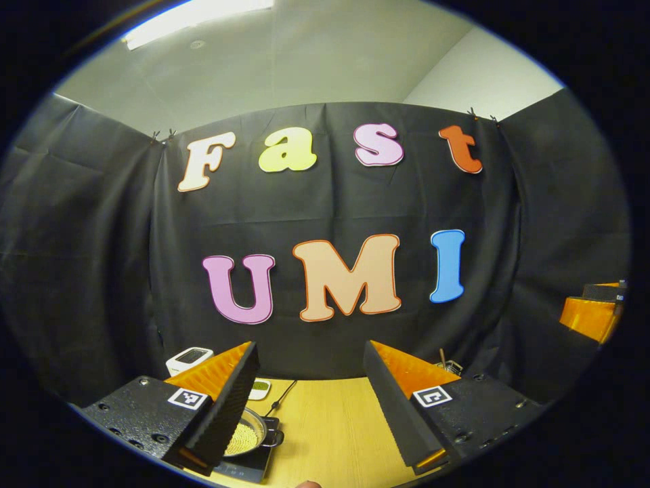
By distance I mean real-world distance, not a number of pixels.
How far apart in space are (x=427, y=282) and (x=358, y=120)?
0.710 meters

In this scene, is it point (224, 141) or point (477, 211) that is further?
point (224, 141)

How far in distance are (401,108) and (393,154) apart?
0.910 feet

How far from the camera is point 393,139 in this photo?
68.7 centimetres

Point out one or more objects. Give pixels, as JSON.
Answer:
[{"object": "flat black induction cooktop", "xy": [245, 463]}]

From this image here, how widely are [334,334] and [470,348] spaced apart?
525 mm

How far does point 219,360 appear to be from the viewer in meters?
0.096

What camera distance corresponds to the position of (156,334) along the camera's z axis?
70.4cm

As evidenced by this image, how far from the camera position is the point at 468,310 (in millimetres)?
591

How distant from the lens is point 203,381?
0.070m

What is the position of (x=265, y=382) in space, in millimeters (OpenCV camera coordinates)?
(-222, 616, 662)

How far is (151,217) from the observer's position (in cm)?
77.8

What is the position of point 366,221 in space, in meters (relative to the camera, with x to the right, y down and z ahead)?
(0.131, -0.079, 0.669)

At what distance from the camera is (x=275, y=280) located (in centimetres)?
69.5

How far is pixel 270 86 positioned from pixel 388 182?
1.436 metres

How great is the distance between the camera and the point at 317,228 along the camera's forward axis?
0.698 meters

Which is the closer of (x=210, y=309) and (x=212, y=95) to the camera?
(x=210, y=309)

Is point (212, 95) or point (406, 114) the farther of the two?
point (212, 95)
